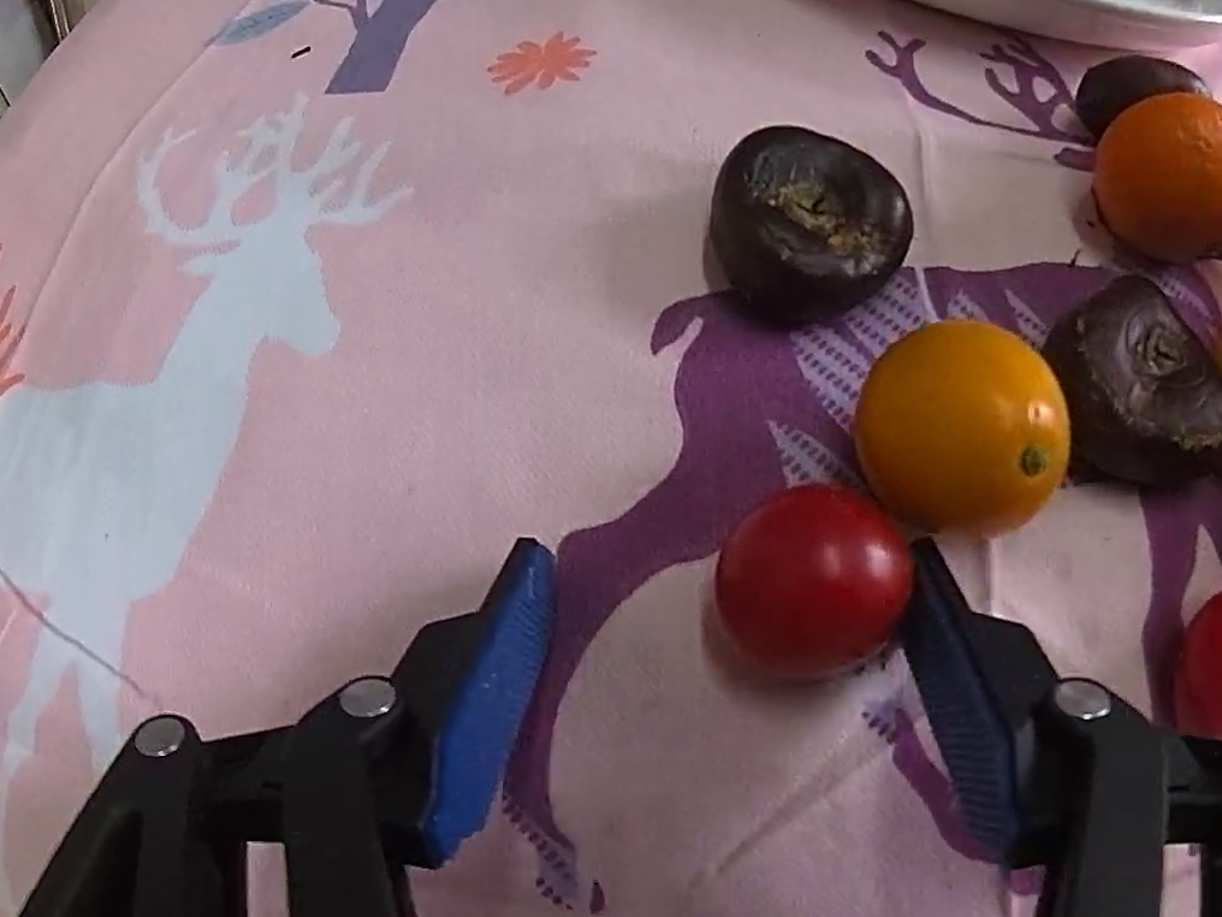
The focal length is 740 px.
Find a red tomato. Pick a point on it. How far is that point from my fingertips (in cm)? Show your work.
Where the fingertips would meet: pixel (721, 566), depth ≈ 13.1 cm
Red tomato: pixel (814, 580), depth ≈ 10.1 cm
Ahead = object depth − fingertip depth = 10.1 − 13.1 = -3.0 cm
Right of the fingertips ≈ 1.3 cm
Down from the fingertips ≈ -0.6 cm
Total distance = √(ahead² + right² + down²) = √((-3.0)² + 1.3² + (-0.6)²) = 3.3 cm
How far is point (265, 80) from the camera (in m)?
0.204
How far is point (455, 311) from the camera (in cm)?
15.3
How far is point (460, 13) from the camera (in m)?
0.222
